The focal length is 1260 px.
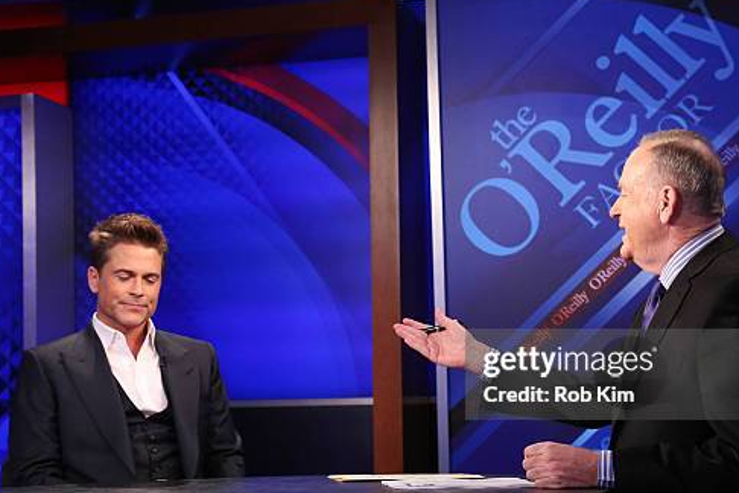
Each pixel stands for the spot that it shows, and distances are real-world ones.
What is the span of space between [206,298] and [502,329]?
1166mm

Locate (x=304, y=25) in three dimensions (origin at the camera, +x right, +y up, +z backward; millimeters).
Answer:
(-207, 708, -4060)

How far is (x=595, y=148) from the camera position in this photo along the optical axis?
12.3ft

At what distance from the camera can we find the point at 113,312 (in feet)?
11.2

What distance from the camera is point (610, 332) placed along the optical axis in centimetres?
375

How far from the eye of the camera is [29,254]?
4.21m

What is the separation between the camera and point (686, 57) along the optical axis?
3.68 meters

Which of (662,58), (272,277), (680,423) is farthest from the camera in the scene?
(272,277)

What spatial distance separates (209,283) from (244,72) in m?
0.75

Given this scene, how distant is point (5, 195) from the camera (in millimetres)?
4297

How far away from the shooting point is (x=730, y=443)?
2133 mm

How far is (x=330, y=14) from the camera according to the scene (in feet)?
13.2

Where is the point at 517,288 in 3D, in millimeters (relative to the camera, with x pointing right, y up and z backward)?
(445, -126, -3787)

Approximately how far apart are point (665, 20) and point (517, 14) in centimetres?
44

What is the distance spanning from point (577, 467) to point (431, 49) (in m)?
1.90

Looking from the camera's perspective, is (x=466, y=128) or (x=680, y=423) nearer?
(x=680, y=423)

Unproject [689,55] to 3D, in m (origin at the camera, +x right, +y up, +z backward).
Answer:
(0.93, 0.56, -3.68)

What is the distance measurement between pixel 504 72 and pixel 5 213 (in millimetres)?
1758

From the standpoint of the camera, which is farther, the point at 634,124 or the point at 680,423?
the point at 634,124

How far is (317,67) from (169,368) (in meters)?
1.46

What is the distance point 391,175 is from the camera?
392 cm

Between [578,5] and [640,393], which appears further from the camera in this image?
[578,5]

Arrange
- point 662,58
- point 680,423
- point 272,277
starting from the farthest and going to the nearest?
point 272,277 → point 662,58 → point 680,423
